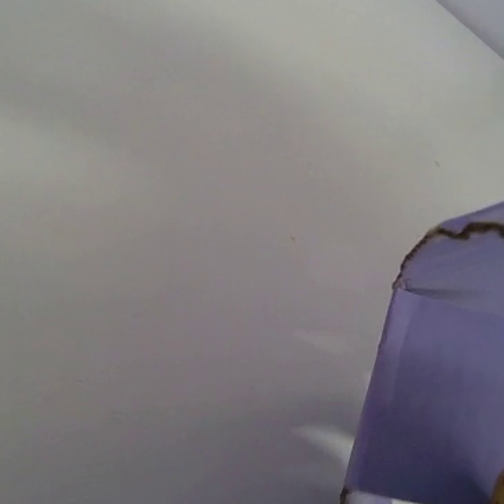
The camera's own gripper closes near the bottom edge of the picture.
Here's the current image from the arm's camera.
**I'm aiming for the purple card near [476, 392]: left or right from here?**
right

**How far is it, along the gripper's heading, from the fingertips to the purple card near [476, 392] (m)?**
0.028 m

